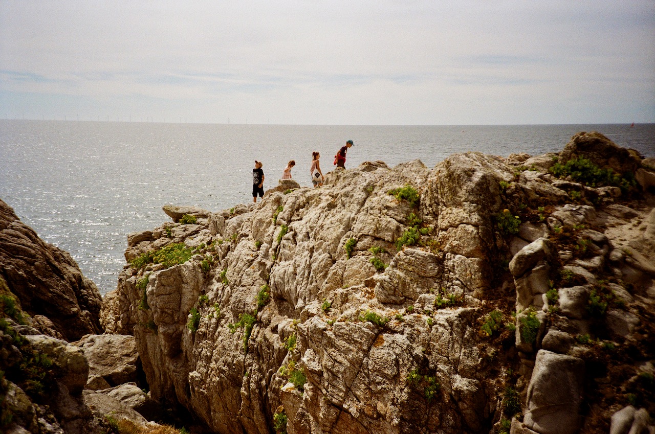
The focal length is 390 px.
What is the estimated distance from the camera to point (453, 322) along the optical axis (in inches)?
405

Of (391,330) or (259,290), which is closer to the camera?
(391,330)

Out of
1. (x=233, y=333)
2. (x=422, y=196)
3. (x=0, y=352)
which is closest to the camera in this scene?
(x=0, y=352)

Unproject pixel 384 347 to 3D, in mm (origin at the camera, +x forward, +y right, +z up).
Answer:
(10570, 1536, -3546)

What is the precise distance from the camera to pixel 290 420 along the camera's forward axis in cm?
1236

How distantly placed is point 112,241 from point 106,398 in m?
37.0

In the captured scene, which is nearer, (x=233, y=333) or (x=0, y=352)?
(x=0, y=352)

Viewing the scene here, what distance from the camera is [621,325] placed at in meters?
8.57

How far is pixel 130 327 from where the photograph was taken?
979 inches

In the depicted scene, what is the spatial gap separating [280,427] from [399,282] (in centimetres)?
659

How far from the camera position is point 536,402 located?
841 cm

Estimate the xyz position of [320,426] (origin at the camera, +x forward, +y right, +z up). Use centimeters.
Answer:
(1117, -21, -601)

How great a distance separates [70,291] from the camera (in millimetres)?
26453

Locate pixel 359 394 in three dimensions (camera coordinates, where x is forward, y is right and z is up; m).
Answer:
(10.55, 0.87, -4.82)

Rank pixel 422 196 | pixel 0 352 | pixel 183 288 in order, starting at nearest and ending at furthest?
pixel 0 352 < pixel 422 196 < pixel 183 288

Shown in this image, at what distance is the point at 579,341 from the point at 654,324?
5.34 feet

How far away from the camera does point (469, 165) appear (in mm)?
12289

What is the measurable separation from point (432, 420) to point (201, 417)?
41.1 feet

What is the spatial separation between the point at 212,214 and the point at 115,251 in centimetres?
2804

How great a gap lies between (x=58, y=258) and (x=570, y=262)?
1271 inches

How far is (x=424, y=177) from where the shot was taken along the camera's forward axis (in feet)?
46.5

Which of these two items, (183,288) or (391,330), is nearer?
(391,330)

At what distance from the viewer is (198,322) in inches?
723
